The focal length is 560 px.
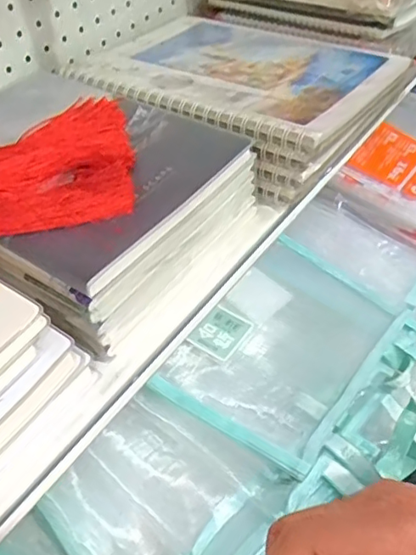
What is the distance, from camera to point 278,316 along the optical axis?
615 mm

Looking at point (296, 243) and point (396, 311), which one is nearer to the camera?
point (396, 311)

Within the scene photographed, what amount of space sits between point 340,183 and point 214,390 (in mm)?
415

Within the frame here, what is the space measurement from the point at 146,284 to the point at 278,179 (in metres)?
0.160

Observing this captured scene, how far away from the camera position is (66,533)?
1.598 ft

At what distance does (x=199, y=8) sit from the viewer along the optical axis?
714 mm

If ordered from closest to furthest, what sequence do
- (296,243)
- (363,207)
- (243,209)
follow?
(243,209)
(296,243)
(363,207)

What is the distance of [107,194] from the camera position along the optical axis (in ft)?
1.256

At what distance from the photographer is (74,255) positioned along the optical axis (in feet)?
1.162

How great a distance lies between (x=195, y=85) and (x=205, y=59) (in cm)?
7.8

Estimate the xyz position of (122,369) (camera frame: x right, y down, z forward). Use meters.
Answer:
(-0.058, 0.063, 0.386)

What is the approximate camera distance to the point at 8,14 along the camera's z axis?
1.738 ft

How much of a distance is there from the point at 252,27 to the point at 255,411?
0.436m

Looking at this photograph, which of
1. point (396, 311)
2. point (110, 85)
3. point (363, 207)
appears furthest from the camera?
point (363, 207)

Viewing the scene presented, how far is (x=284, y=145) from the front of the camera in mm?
449

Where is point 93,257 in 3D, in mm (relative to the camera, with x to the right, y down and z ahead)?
(-71, -12, 353)

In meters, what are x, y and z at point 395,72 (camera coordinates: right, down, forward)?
(0.181, -0.199, 0.544)

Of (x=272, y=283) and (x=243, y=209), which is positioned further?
(x=272, y=283)

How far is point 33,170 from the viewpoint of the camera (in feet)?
1.355

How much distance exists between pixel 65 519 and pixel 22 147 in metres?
0.318

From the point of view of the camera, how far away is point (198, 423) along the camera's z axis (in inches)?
20.92

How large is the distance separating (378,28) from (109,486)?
52.6cm

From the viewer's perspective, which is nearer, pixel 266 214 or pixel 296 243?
pixel 266 214
